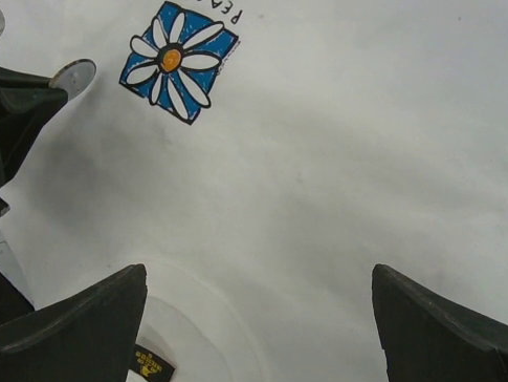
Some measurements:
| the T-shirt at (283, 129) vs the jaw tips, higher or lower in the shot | Higher. |
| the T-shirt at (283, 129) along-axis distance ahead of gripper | 12.7 centimetres. |
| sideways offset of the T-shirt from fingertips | 1.4 centimetres right. |
